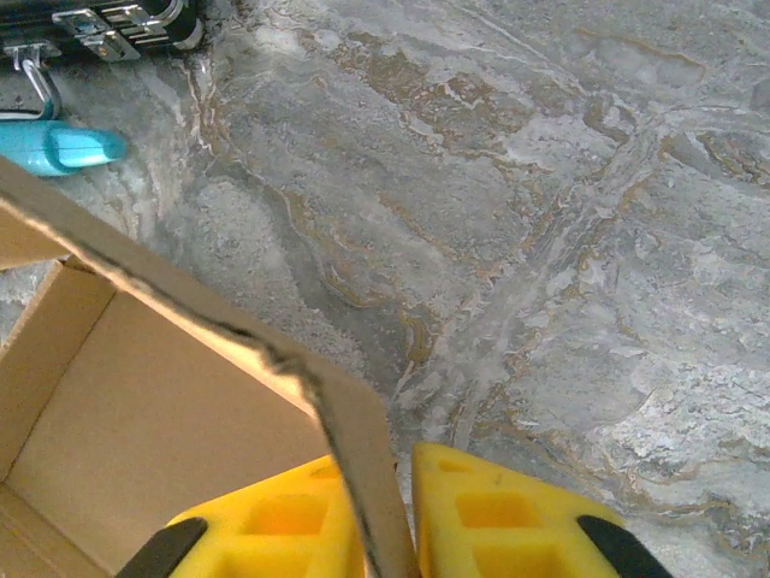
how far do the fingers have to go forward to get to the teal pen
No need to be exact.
21 centimeters

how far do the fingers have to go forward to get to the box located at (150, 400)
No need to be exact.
14 centimeters

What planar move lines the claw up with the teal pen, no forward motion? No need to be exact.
left by 20 centimeters; up by 3 centimeters

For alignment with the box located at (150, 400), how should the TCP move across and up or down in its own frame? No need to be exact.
left by 13 centimeters; down by 10 centimeters

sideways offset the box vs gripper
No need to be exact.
left by 13 centimeters

